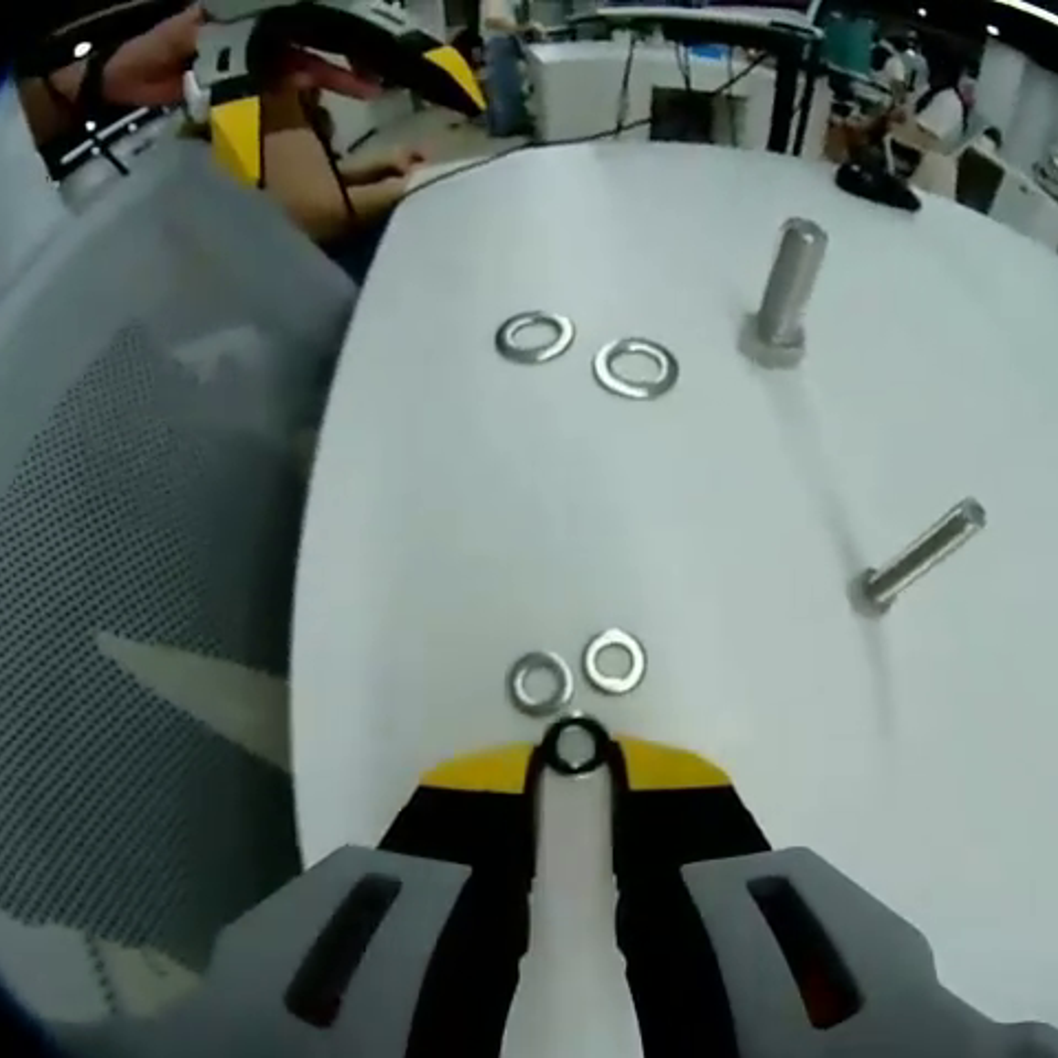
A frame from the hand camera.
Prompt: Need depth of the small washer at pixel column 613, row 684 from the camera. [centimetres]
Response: I'd say 13.1cm.

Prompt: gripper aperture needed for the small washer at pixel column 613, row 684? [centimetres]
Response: I'd estimate 1.8cm.

